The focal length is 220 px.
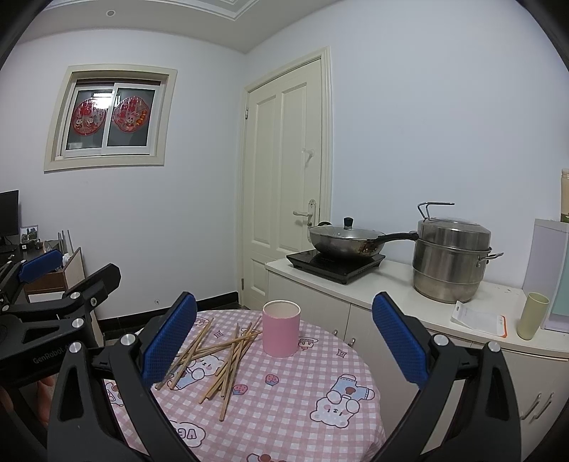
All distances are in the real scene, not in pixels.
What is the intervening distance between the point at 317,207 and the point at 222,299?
4.229 feet

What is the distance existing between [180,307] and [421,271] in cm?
69.6

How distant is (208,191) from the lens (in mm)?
1755

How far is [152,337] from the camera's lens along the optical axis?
0.224 ft

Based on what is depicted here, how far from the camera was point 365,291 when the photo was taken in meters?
0.626

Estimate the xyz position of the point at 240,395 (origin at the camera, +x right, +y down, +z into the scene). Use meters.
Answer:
(-0.076, 0.292, 0.308)

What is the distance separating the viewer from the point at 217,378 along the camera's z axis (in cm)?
33.7

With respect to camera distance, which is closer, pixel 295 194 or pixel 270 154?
pixel 295 194

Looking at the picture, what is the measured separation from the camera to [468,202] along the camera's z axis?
666 millimetres

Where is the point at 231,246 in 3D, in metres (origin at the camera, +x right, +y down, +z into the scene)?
(-0.469, 0.133, 1.978)

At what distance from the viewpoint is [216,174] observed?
1.775 meters

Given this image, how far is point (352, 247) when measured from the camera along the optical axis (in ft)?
2.419

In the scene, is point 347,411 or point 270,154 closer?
point 347,411

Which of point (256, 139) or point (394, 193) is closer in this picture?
point (394, 193)

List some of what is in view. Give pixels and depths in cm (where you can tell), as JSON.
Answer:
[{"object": "steel steamer pot", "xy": [450, 261], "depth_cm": 48.6}, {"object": "holder", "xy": [281, 329], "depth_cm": 41.2}, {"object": "lidded wok", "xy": [343, 242], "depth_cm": 74.0}, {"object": "white counter", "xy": [391, 284], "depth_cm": 67.3}, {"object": "green cup", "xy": [532, 315]}, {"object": "chopsticks", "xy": [234, 360], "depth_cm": 39.6}]

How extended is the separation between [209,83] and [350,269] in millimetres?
1903

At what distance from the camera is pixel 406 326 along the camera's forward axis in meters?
0.077

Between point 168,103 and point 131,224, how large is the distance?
1.006m
